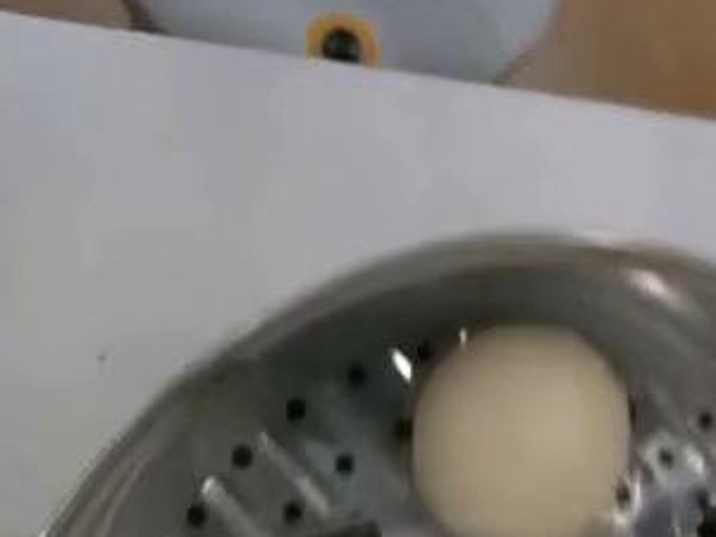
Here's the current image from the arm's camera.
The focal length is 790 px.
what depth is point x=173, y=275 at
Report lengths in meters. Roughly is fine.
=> 0.42
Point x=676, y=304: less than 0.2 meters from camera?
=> No.
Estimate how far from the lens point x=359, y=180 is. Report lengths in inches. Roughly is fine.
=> 17
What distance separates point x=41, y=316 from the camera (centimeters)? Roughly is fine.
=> 41
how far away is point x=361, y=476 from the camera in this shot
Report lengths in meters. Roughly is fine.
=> 0.27
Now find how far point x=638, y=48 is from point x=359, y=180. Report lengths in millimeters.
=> 1060
